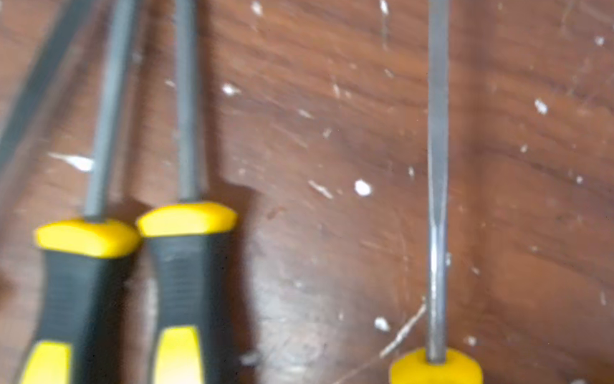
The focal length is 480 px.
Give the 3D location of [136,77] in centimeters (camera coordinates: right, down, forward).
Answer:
(-3.8, -2.6, 12.3)

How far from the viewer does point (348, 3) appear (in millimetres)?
112

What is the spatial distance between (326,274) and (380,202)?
0.020 meters

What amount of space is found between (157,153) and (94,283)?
2.9 cm

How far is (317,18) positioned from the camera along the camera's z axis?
0.373 ft

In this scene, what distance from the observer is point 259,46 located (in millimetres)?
117

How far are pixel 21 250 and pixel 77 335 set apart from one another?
2.9 centimetres

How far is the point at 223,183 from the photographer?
11.9cm

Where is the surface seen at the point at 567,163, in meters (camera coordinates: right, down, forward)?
(0.060, -0.006, 0.102)

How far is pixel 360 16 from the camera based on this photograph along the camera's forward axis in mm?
111

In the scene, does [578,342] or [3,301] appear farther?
[3,301]

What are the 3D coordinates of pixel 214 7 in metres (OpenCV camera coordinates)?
(-0.021, -0.041, 0.119)

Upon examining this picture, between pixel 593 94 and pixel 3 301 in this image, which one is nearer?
pixel 593 94

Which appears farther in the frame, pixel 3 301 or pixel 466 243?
pixel 3 301

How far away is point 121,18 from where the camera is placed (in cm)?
11.9

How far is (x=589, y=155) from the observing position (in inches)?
3.98

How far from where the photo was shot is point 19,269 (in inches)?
5.11

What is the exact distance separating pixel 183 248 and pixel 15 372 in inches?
2.13

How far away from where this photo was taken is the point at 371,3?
111mm

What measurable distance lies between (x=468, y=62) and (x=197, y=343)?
8.2 centimetres
